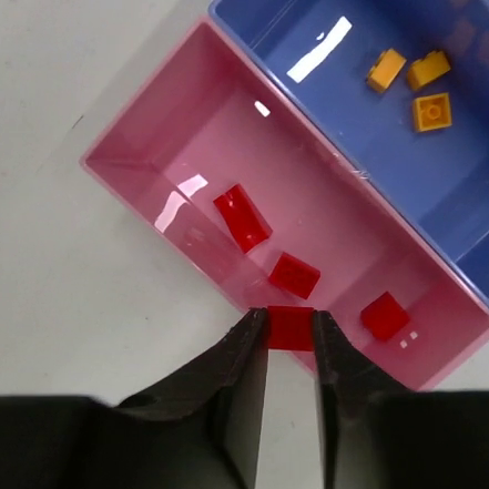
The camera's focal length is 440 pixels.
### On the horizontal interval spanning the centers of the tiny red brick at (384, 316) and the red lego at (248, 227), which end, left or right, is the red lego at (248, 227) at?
left

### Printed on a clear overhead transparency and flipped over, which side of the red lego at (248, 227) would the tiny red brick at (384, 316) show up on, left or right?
left

